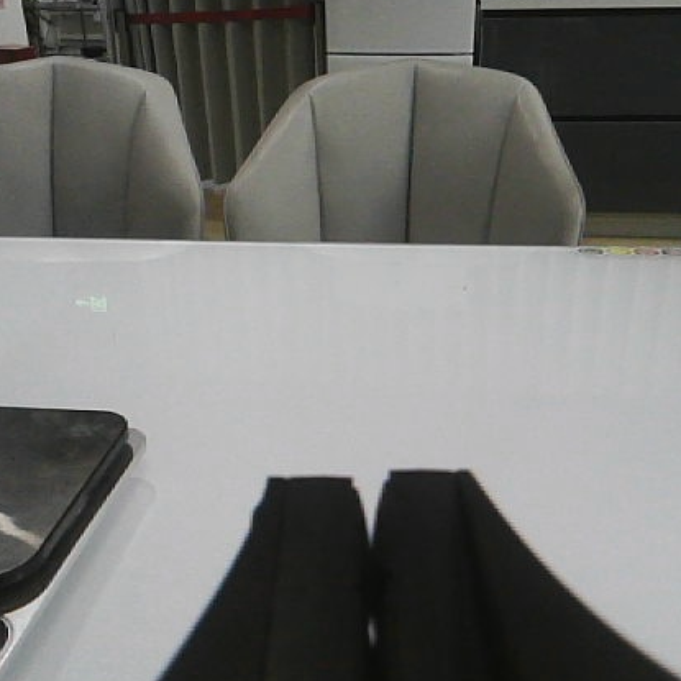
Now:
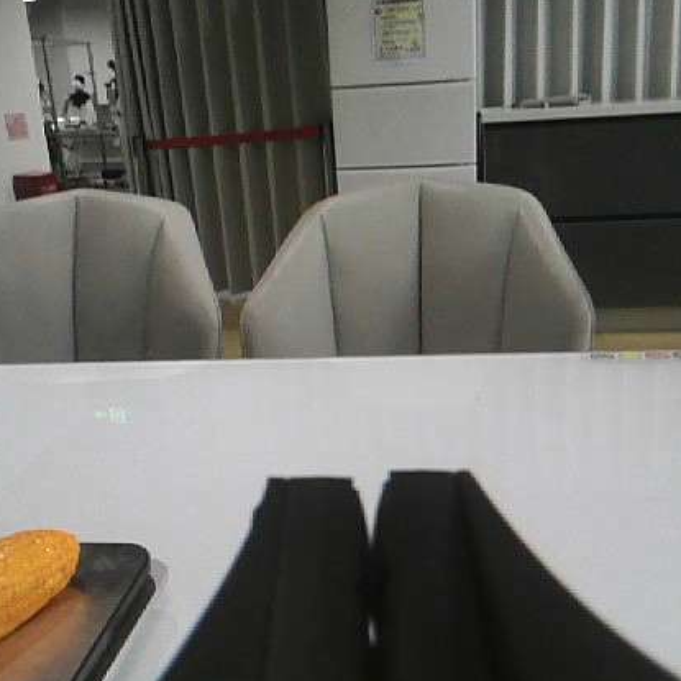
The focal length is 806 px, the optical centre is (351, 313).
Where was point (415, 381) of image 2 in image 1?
[401, 269]
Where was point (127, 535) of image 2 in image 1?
[105, 406]
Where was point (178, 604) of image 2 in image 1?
[156, 473]
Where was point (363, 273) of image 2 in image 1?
[351, 158]
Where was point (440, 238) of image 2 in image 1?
[433, 125]
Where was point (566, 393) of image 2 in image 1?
[553, 285]
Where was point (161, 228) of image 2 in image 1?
[142, 102]
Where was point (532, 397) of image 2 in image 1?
[518, 288]
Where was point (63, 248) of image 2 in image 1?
[39, 119]
